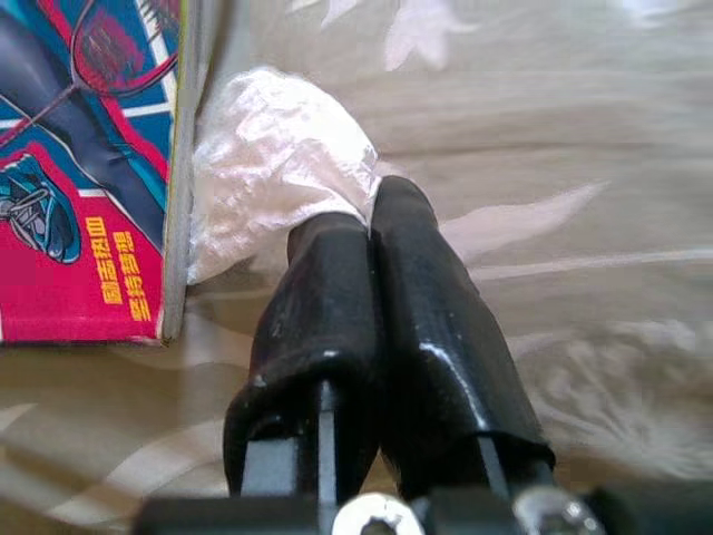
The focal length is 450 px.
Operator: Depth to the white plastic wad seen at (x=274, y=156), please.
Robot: 10.0cm or so.
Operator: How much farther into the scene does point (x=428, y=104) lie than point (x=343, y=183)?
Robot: Something like 2.5cm.
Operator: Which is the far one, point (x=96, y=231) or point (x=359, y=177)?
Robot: The farther one is point (x=96, y=231).
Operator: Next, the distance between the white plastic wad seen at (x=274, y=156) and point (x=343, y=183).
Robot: They're about 1.7cm apart.
